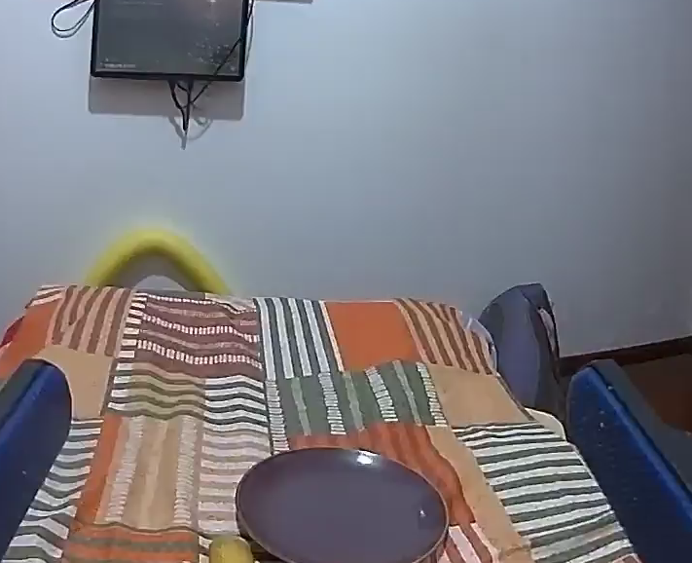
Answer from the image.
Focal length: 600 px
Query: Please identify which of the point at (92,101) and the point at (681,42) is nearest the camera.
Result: point at (92,101)
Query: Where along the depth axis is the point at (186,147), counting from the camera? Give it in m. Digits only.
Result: 1.52
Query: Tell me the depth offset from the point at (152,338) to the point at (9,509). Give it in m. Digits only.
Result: -0.70
